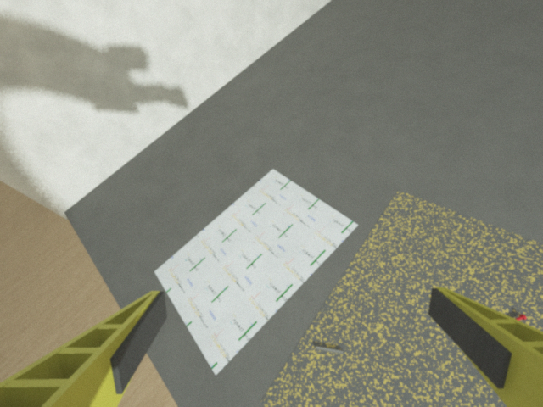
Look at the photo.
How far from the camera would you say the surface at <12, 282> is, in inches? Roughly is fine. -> Close to 68 in.
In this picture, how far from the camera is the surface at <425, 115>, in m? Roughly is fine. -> About 0.51 m.
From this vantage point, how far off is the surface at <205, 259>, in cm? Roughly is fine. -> The depth is 45 cm.
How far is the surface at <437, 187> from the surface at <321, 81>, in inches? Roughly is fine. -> Close to 16 in.
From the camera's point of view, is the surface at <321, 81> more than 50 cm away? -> yes
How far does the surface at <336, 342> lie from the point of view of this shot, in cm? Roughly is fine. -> The camera is 33 cm from the surface at <336, 342>.
